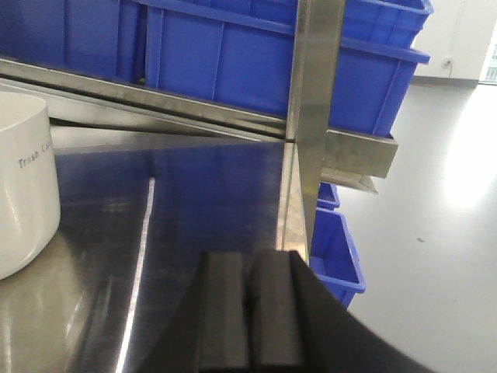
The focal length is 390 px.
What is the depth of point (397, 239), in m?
1.79
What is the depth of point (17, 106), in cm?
34.0
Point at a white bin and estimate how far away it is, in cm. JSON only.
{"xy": [23, 195], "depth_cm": 29.0}
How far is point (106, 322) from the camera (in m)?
0.26
